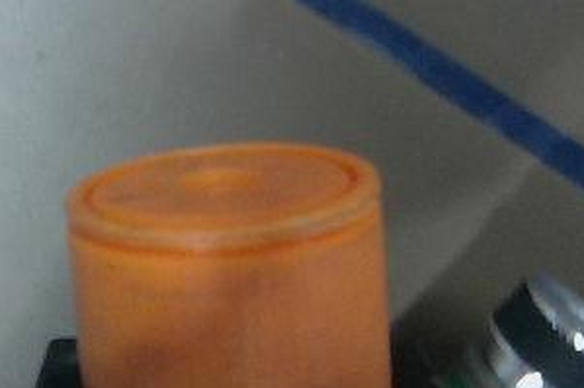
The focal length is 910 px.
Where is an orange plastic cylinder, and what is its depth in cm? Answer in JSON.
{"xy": [229, 262], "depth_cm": 11.7}
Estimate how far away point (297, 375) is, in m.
0.12
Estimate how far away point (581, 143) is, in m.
0.25
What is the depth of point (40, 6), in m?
0.25
